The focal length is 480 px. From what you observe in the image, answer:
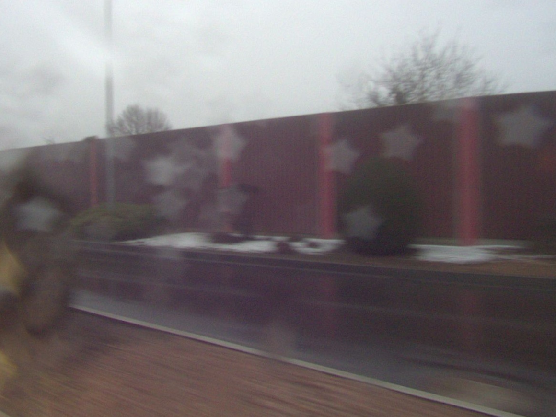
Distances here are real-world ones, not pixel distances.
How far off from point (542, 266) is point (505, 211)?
2564 mm

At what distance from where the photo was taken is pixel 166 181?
12.9 m

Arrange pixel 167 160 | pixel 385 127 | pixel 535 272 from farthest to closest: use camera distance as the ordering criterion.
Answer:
pixel 167 160 → pixel 385 127 → pixel 535 272

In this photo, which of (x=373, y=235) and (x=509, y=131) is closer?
(x=373, y=235)

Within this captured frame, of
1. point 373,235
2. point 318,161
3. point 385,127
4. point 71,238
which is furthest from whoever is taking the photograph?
point 318,161

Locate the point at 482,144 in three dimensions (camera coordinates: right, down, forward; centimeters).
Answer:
(397, -126, 1019)

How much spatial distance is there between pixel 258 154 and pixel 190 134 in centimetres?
238

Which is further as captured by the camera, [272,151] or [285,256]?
[272,151]

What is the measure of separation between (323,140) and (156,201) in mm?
5816

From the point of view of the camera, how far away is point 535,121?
9.98 m

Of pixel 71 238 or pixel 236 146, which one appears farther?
pixel 236 146

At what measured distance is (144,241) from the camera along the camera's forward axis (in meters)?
12.0

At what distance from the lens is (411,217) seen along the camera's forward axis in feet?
30.0

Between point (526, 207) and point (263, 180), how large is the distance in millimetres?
5698

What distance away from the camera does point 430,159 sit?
419 inches

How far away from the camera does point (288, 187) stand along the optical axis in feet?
40.2

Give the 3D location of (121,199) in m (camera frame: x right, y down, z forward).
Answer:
(-5.23, -0.28, 15.50)

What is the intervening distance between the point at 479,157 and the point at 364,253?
3.08m

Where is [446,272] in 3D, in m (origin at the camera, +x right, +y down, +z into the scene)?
(2.53, 0.94, 7.94)

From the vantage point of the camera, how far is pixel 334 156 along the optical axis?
11572 millimetres

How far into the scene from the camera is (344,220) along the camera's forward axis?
1153 centimetres

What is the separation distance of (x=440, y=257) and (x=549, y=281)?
5.58 ft

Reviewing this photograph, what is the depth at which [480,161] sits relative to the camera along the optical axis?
405 inches
